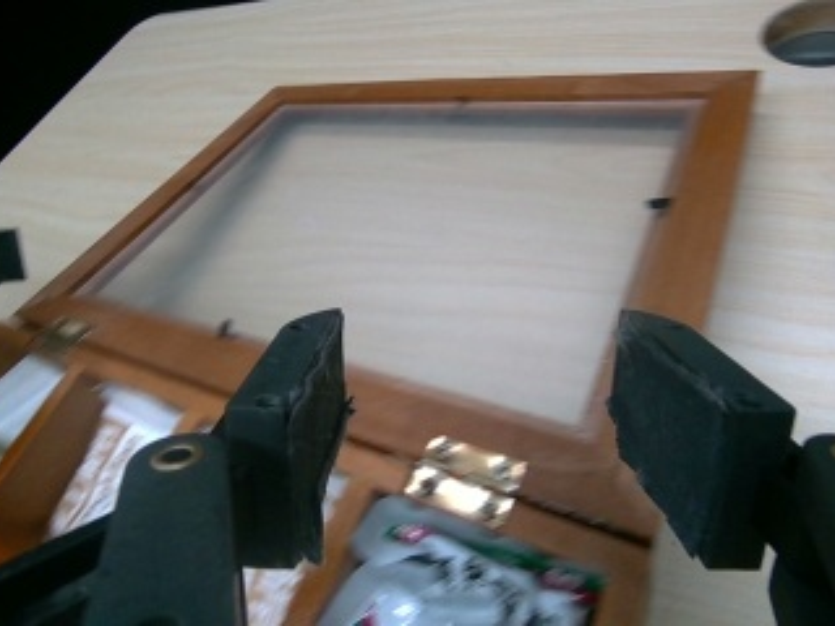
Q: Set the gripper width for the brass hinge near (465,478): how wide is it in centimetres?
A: 1.6
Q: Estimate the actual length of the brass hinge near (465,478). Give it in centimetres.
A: 2.3
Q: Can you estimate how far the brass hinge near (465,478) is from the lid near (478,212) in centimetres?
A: 14.4
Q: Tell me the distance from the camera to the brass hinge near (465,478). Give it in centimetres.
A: 13.2
